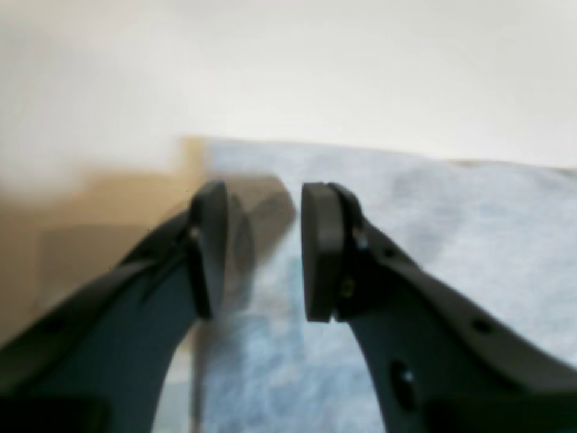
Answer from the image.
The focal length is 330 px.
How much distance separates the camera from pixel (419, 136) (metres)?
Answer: Pixel (419, 136) sits about 0.135 m away.
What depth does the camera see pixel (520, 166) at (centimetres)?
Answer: Depth: 13.3 cm.
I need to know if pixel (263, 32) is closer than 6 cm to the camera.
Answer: no
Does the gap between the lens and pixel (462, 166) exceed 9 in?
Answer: no
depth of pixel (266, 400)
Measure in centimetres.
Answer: 14.0 cm from the camera.
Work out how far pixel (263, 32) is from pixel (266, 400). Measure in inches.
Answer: 6.2 in or so.
